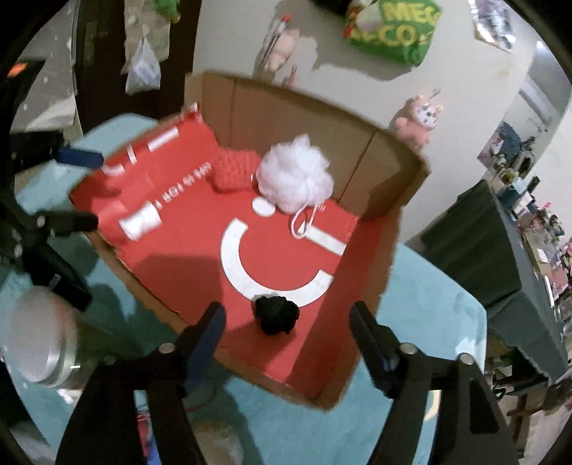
**Give me the depth of the black fuzzy ball at (276, 315). [cm] Answer in JSON.**
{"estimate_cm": 18.0}

**Compared to the spot at (98, 257), how much farther from the lens is the spot at (236, 75)? [cm] Answer in JSON.**
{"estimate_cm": 4.2}

**Along the viewing direction, how far away is the spot at (271, 124)? [cm] Answer in JSON.**
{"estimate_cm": 27.8}

